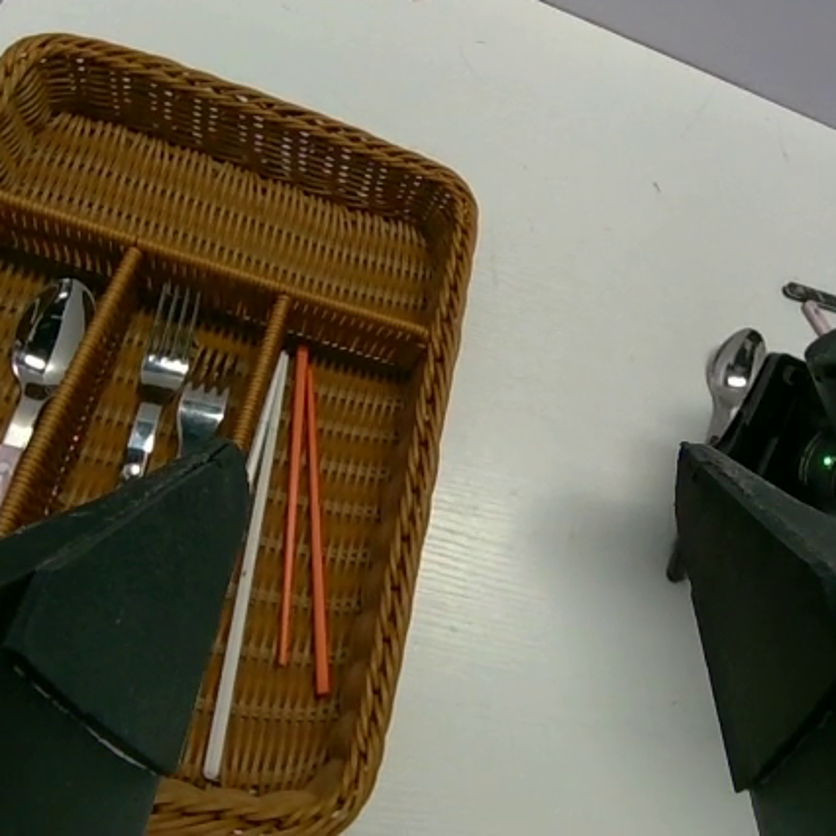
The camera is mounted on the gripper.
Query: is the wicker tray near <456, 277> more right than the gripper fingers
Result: No
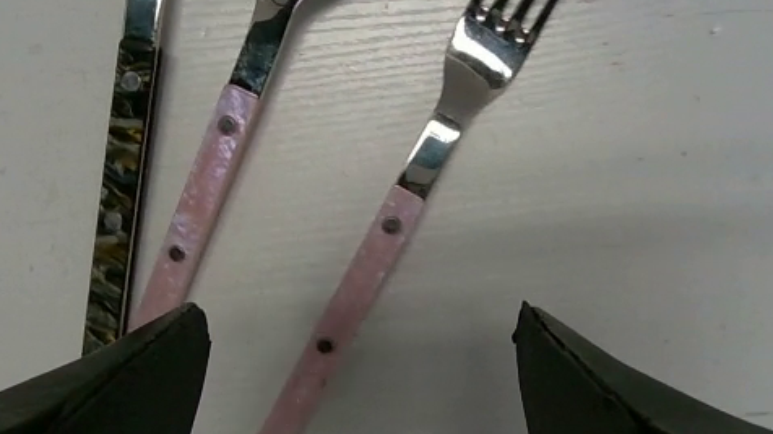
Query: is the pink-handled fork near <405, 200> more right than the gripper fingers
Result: Yes
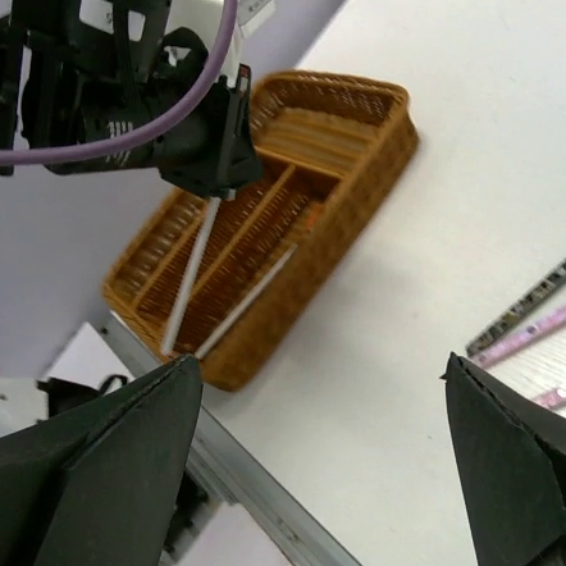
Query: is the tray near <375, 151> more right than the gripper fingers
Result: Yes
